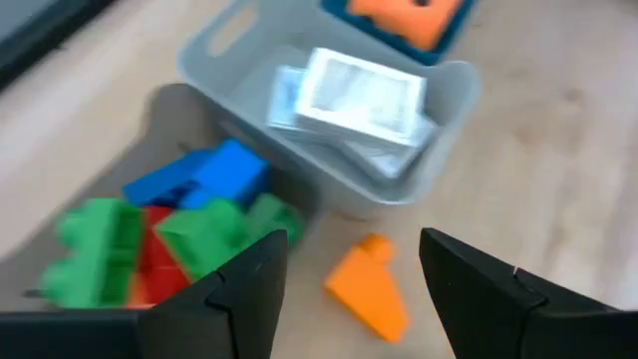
Query: Estimate depth: the loose orange brick near 368,295. Report lengths in inches. A rough figure will do.
Result: 9
Query: How much distance separates the camera from the surface at 63,304 in inches? A rough figure will do.
Result: 7
Query: Order the surface at 533,111 and the surface at 44,233 by distance to the camera: which is closest?
Result: surface at 44,233
Query: The surface at 46,266 vs the surface at 103,102, which is nearer the lens?
Result: surface at 46,266
